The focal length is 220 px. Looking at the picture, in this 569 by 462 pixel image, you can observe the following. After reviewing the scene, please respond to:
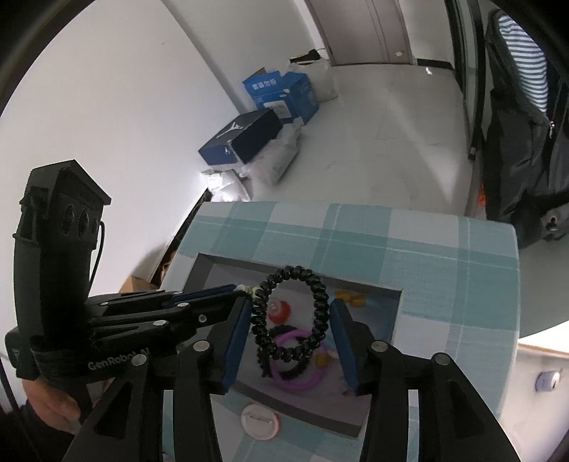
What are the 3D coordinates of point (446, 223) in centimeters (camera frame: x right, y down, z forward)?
(15.7, -2.4, 18.0)

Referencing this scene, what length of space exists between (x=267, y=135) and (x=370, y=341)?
1028mm

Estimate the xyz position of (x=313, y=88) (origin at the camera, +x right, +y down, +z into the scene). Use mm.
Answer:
(141, -990, 1110)

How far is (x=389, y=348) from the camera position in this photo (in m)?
0.071

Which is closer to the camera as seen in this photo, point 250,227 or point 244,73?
point 250,227

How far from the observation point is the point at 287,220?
0.850 feet

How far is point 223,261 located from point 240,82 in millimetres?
1312

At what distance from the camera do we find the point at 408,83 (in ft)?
3.559

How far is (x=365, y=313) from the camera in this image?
14.6 centimetres

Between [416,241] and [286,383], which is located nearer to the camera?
[286,383]

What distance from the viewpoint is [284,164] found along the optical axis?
0.940m

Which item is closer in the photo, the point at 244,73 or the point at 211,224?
the point at 211,224

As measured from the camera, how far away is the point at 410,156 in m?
0.773

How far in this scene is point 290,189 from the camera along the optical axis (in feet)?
3.013

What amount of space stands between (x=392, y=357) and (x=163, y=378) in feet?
0.275

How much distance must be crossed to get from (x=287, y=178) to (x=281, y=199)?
11.9 cm

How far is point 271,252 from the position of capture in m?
0.246

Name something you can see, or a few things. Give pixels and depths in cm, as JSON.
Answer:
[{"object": "blue boxes", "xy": [281, 94], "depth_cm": 99.5}]
